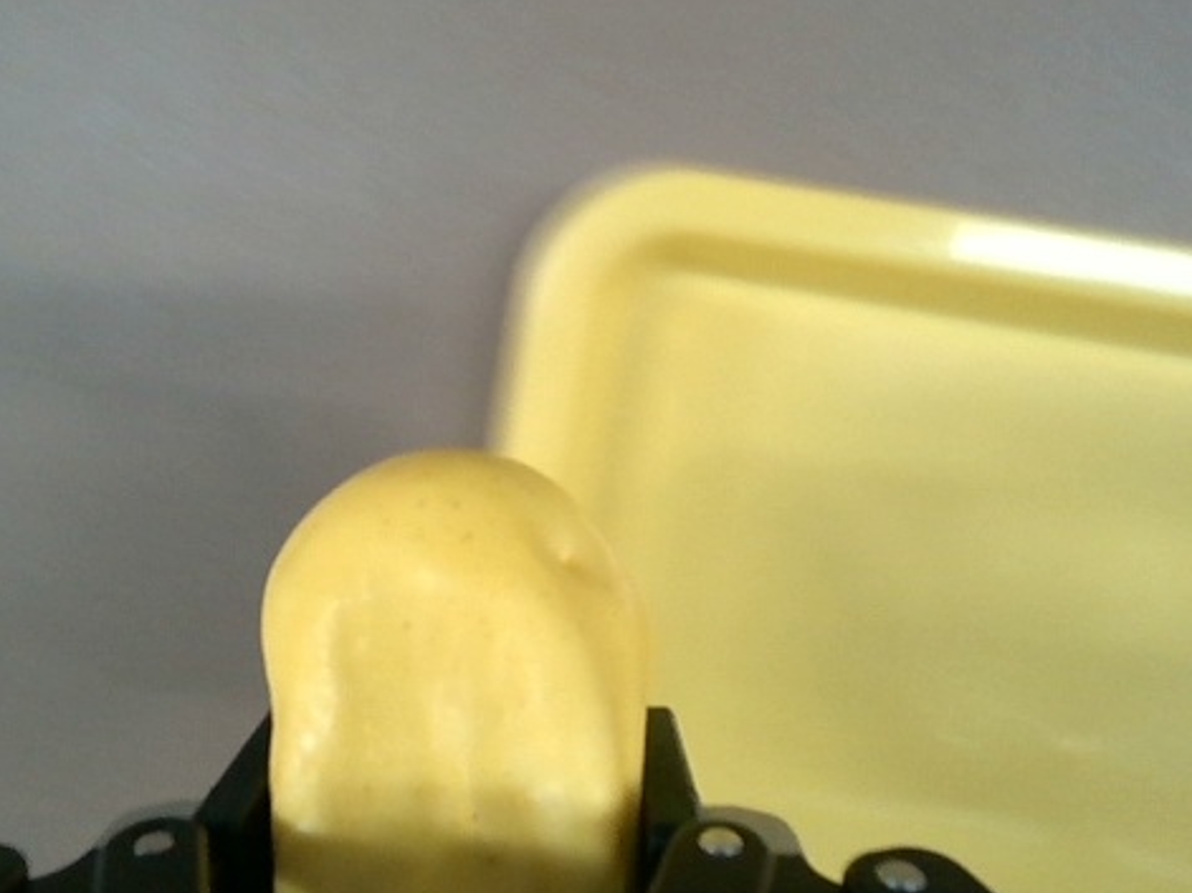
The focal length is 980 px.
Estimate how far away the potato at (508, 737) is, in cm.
12.6
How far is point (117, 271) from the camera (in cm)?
29.0
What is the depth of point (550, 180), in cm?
26.6
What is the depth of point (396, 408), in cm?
28.0
